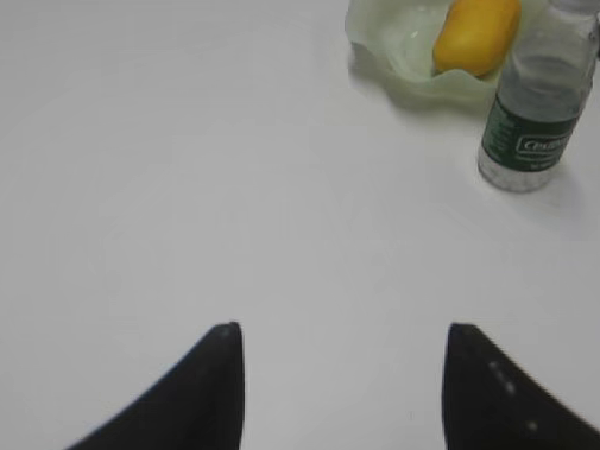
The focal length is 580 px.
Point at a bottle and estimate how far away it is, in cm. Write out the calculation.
Location: (547, 78)
Endpoints: (507, 61), (589, 91)
Size in the image = √((589 − 507)² + (91 − 61)²) = 87 px
Actual size ≈ 5.6 cm
Distance = focal length × actual size / size in the image = 580 × 5.6 / 87 = 37.3 cm
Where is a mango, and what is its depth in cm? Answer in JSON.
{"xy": [480, 25], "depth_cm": 51.2}
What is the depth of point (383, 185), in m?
0.46
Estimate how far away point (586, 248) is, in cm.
42.4
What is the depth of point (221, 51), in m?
0.56
